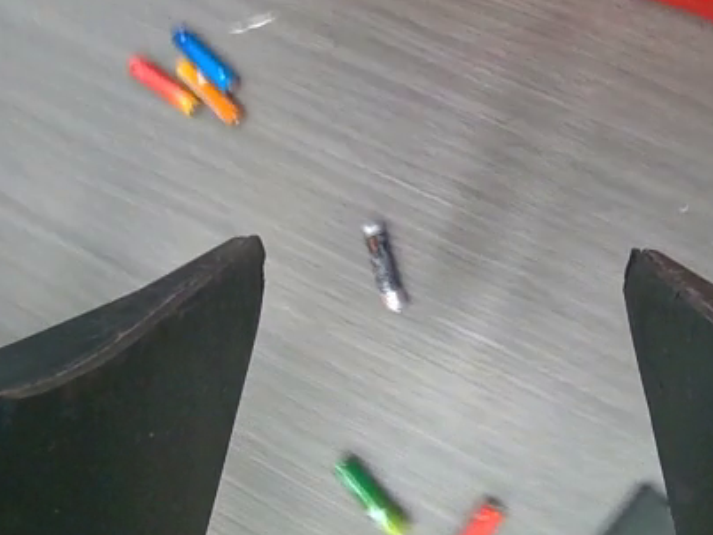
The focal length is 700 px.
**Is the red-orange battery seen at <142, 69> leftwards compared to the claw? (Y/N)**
Y.

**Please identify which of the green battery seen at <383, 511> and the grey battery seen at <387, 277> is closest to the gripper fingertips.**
The grey battery is the closer one.

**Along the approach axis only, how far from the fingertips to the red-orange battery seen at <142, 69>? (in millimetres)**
Estimated 190 millimetres.

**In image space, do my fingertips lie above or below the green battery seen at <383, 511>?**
The fingertips appear above the green battery seen at <383, 511> in the frame.

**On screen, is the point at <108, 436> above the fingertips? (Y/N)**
N.

